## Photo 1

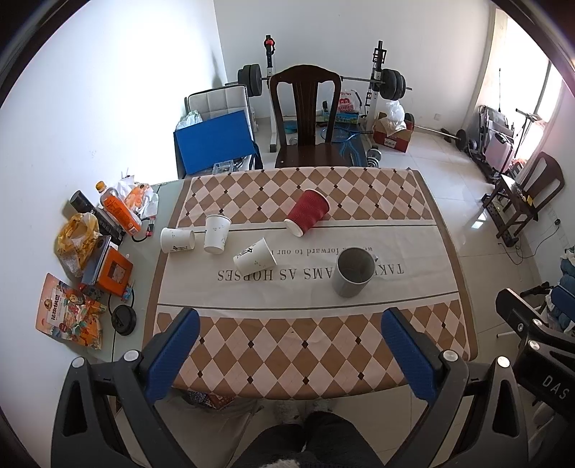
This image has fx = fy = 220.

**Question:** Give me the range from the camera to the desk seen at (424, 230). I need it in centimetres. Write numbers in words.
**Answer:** Fifty-nine centimetres

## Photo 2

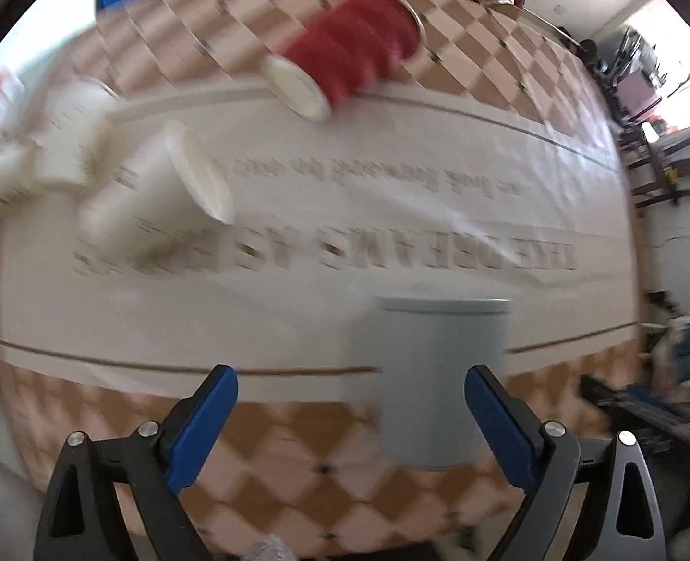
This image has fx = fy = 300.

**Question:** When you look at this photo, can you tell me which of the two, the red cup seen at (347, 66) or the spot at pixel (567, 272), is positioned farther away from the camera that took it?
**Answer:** The spot at pixel (567, 272)

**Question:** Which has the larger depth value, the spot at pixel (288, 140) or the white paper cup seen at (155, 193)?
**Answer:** The spot at pixel (288, 140)

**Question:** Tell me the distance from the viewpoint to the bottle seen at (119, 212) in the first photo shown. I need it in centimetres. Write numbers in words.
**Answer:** Fifty-four centimetres

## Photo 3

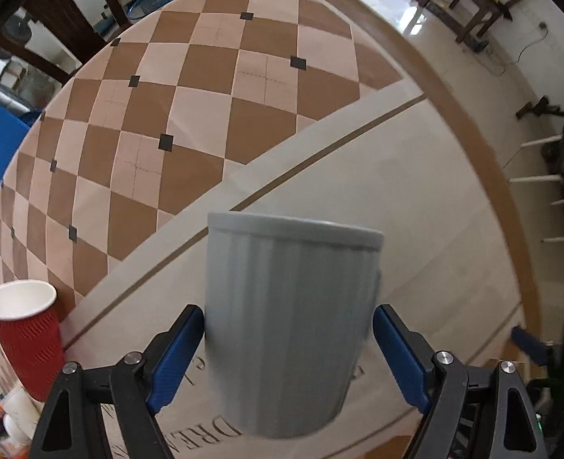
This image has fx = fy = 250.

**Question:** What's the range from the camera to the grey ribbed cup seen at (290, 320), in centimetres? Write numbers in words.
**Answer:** Eight centimetres

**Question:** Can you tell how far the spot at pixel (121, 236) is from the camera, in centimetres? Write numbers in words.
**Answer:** Sixteen centimetres

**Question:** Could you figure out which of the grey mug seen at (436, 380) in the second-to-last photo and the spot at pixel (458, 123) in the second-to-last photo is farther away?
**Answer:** The spot at pixel (458, 123) in the second-to-last photo

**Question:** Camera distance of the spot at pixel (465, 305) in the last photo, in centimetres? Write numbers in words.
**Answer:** Sixteen centimetres

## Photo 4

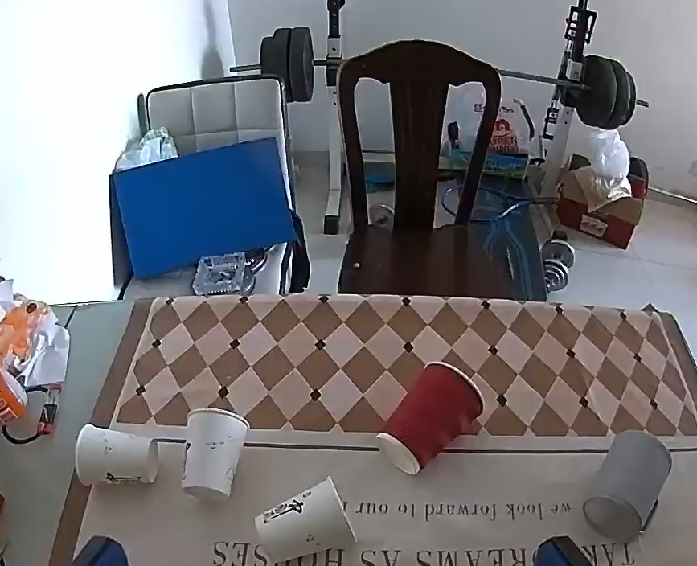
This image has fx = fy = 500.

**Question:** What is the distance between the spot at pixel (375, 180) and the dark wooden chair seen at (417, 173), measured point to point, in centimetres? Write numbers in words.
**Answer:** Ninety-eight centimetres

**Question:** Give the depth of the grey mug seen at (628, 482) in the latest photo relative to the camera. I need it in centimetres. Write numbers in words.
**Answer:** Forty-four centimetres

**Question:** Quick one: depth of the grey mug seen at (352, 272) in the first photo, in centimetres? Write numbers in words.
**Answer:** Fifty centimetres

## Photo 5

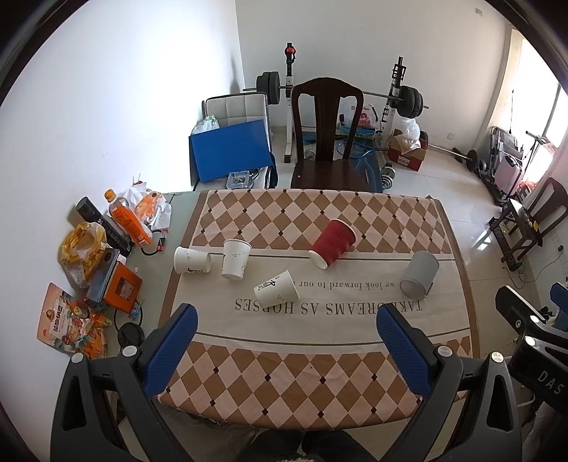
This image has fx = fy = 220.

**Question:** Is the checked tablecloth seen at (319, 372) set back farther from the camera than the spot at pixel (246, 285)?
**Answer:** No

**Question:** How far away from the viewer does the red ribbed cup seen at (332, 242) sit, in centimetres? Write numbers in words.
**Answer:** Fifty-two centimetres

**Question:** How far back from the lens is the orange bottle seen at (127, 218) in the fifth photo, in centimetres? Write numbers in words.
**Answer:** Fifty centimetres

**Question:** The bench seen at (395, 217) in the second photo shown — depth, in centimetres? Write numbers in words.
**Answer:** Twenty-two centimetres

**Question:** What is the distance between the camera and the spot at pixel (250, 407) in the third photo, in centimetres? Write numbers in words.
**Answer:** Eight centimetres

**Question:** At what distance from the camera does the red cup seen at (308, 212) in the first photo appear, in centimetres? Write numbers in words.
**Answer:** Fifty-six centimetres

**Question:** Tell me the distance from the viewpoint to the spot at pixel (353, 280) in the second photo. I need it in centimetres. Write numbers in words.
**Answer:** Twenty-one centimetres

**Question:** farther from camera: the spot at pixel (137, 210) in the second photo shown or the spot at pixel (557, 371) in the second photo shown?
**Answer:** The spot at pixel (557, 371) in the second photo shown

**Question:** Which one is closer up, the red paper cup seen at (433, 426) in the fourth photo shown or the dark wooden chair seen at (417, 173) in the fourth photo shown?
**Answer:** The red paper cup

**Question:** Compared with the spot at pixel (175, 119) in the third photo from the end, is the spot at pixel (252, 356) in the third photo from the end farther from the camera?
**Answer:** No

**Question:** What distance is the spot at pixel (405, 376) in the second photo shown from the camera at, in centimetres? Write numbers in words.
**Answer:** Fifteen centimetres

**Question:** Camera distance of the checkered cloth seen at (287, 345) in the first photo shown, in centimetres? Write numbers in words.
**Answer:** Forty-five centimetres

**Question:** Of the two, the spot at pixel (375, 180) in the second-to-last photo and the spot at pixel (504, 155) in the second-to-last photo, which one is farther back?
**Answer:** The spot at pixel (375, 180) in the second-to-last photo

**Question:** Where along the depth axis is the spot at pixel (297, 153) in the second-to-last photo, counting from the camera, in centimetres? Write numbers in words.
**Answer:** Two hundred fifty-two centimetres

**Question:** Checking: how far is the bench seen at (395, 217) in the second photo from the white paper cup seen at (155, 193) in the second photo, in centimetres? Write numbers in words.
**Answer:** Seventeen centimetres

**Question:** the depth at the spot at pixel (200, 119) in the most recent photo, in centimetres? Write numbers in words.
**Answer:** One hundred fifteen centimetres

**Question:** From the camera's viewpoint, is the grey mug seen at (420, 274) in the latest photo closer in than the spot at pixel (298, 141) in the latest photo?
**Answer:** Yes

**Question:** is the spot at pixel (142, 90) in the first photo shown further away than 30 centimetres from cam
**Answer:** Yes

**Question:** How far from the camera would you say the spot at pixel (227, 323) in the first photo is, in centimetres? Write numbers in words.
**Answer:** Forty-eight centimetres

